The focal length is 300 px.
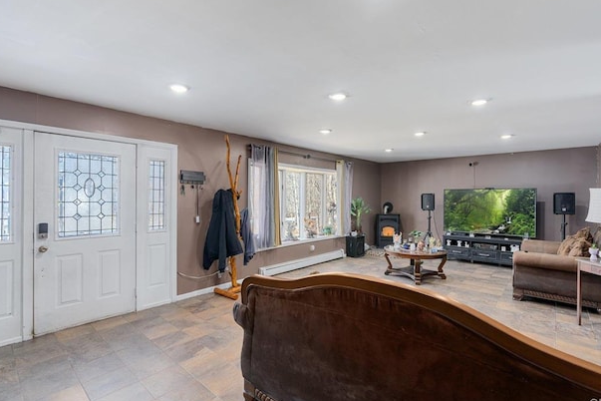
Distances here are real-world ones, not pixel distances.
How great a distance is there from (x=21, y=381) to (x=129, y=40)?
2.62 metres

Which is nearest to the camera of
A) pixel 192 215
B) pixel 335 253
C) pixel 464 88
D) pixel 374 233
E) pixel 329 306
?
pixel 329 306

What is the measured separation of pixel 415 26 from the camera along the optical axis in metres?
1.78

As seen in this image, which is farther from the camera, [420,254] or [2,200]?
[420,254]

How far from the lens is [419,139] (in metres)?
5.10

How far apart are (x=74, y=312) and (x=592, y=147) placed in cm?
869

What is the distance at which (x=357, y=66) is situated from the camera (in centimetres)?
234

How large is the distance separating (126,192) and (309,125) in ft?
8.11

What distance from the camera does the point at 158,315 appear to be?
11.7 feet

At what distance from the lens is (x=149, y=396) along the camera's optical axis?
2114 millimetres

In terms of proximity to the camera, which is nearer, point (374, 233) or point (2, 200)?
point (2, 200)

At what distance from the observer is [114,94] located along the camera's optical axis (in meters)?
3.00

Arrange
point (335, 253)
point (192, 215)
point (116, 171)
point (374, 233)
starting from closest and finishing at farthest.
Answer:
point (116, 171)
point (192, 215)
point (335, 253)
point (374, 233)

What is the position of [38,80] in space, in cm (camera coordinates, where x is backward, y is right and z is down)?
(-268, -230, -105)

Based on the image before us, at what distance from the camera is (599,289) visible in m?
3.46

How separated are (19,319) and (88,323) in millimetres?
584

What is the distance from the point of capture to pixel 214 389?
2189 millimetres

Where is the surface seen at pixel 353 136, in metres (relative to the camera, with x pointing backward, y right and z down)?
(-4.92, 0.87, -1.05)

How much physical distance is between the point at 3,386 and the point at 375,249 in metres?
6.84

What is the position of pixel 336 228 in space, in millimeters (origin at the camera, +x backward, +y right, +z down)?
(-6951, 840, 665)

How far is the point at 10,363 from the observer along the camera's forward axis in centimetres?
253

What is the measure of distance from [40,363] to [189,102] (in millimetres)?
2701
